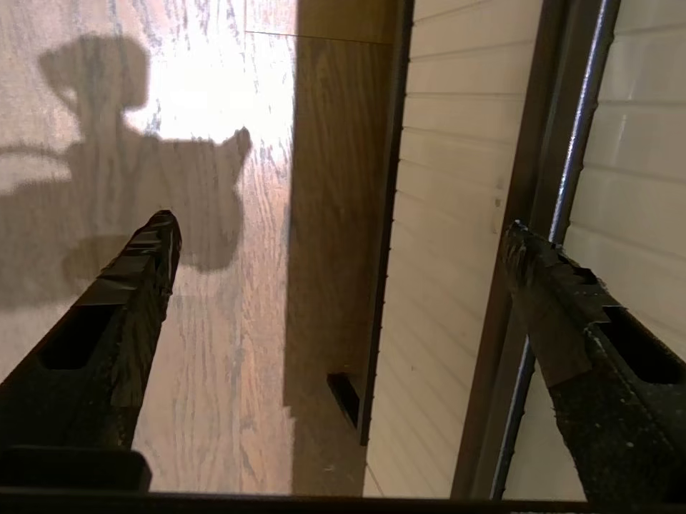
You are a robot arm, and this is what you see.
what is distance of the point at (327, 201) to the camera
Measure in cm. Roughly is fine. 43 cm
Depth check: which is nearer the camera, the point at (657, 213) or the handle strip at (557, 178)? the point at (657, 213)
Tell me the distance between the point at (40, 104) and the handle strip at (557, 178). Measure in cm. Roughly is fine. 36 cm
Is the point at (40, 104) at a shallower depth than the point at (321, 201)? Write 1 for yes and 0 for no. 1
How far do you reckon the point at (308, 349) is from the point at (674, 210), in cm? Roughly is fine. 37 cm
What's the 3D distance the point at (321, 201) to the point at (201, 300), in cm? Roughly is fine. 14 cm
